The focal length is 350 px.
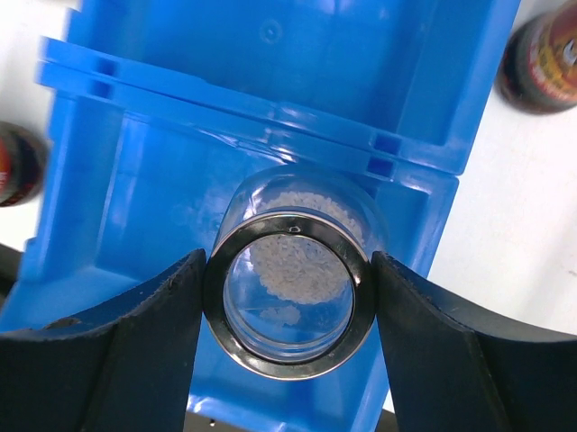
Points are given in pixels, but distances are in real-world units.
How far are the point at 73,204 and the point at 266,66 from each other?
0.172 m

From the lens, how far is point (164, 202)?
281 mm

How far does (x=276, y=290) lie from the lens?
15.1 centimetres

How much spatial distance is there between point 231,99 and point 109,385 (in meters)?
0.128

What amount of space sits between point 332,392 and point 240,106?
0.531 feet

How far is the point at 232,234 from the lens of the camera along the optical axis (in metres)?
0.136

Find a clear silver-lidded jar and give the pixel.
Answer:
(290, 309)

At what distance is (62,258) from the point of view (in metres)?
0.248

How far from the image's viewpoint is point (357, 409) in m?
0.179

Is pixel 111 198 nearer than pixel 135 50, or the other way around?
pixel 135 50

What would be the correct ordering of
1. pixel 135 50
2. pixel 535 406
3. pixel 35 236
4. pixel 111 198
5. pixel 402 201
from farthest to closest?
pixel 111 198, pixel 135 50, pixel 35 236, pixel 402 201, pixel 535 406

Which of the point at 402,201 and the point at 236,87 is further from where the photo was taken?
the point at 236,87

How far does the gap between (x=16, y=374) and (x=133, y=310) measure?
0.034 metres

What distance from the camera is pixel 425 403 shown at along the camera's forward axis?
0.087 metres

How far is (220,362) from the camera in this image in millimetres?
203

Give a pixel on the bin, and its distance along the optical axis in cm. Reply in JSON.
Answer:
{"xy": [297, 54], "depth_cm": 26.2}

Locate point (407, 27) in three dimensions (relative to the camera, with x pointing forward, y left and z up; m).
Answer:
(0.254, -0.084, 0.139)

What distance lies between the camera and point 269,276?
0.149 m

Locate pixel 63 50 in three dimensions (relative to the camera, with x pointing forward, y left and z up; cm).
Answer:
(16.4, 10.8, 7.9)
